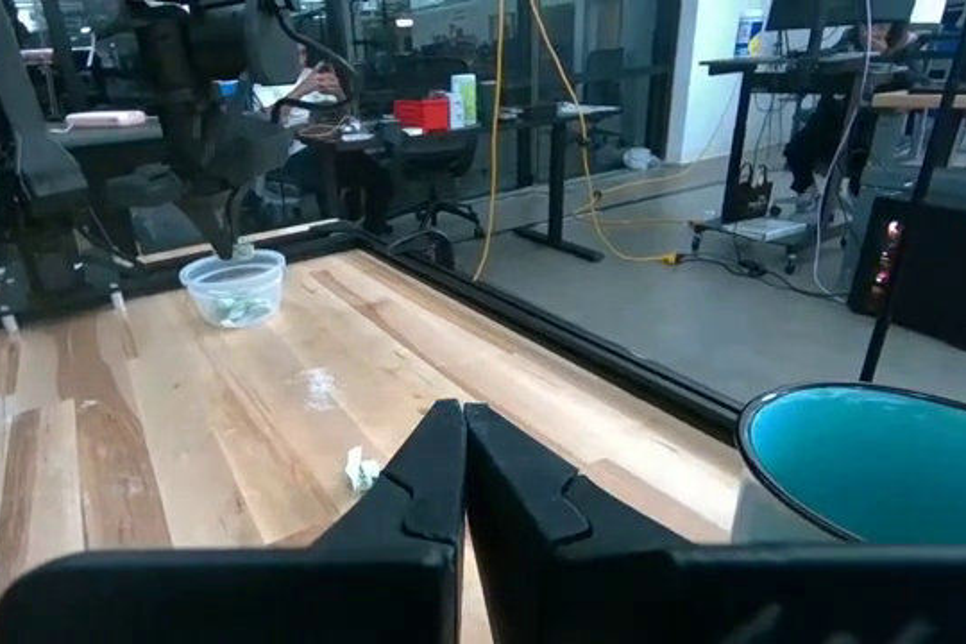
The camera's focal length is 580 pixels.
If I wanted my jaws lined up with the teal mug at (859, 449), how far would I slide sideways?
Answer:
The off-center distance of the teal mug at (859, 449) from the gripper centerline is 166 mm to the right.
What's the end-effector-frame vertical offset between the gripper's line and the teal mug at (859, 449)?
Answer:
In the tool frame, the up-or-down offset from the tool line to the teal mug at (859, 449) is 72 mm down.
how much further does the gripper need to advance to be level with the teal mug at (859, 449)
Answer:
Counting only the direction the gripper points, the teal mug at (859, 449) is ahead of the jaw tips by 100 mm.
